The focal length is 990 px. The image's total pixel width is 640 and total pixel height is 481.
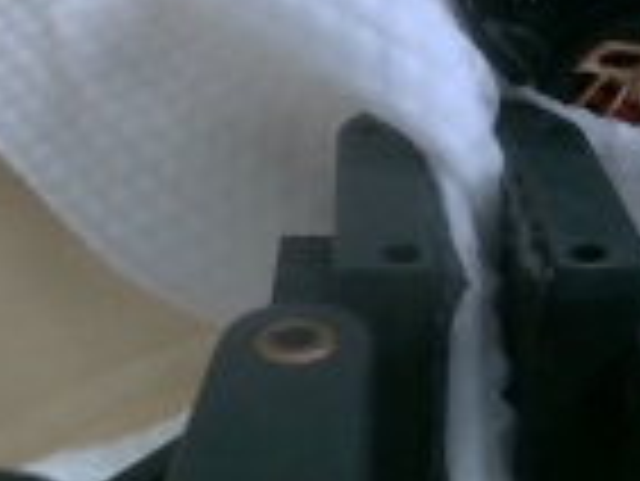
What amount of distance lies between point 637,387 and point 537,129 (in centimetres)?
3.1

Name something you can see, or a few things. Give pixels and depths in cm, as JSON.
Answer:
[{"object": "white textured wipe", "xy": [238, 6], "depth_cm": 9.5}]

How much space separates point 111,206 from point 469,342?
0.048 metres

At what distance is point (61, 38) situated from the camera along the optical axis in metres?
0.111

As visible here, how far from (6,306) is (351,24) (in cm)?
8.6

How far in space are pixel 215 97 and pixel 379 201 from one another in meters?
0.028

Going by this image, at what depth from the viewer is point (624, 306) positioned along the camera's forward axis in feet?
0.241

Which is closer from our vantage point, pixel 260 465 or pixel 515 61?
pixel 260 465

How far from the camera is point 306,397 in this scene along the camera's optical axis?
0.063 meters

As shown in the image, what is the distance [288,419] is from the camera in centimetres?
6.2

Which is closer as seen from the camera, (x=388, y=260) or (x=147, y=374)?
(x=388, y=260)

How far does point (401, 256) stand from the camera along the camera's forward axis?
7.7 centimetres

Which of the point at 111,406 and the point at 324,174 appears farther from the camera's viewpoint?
the point at 111,406

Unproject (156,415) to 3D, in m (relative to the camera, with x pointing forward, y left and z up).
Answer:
(0.161, 0.026, -0.027)

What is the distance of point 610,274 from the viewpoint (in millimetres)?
73

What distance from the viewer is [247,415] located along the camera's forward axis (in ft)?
0.205

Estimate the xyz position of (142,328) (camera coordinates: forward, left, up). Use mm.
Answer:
(166, 29, -14)

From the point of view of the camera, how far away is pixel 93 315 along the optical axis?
0.162 meters
